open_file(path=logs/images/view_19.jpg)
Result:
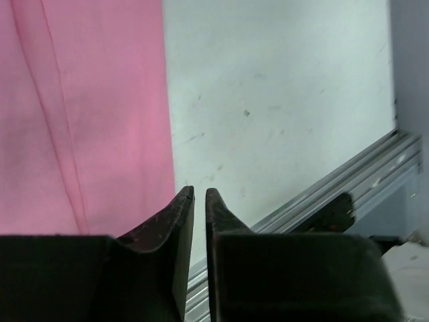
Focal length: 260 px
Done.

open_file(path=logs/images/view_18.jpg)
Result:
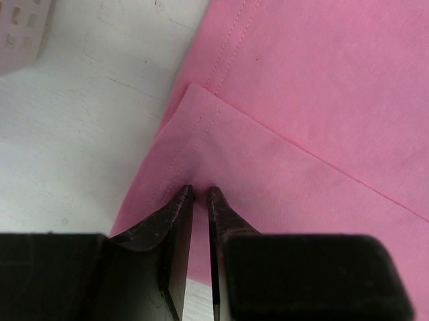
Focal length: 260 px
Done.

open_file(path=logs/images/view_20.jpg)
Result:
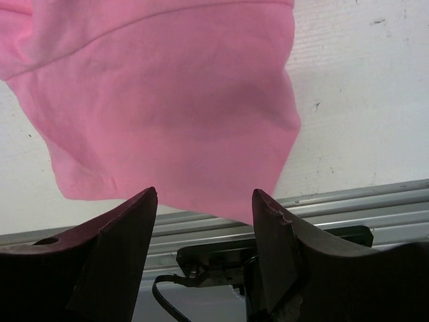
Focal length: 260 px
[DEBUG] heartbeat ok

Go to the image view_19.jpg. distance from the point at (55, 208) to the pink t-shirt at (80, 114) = 9 centimeters
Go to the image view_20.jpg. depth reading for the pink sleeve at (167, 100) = 18 centimeters
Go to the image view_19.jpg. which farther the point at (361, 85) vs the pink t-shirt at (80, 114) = the point at (361, 85)
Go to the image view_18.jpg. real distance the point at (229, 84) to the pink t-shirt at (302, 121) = 4 centimeters
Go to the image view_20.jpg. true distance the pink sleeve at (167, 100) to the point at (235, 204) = 11 centimeters
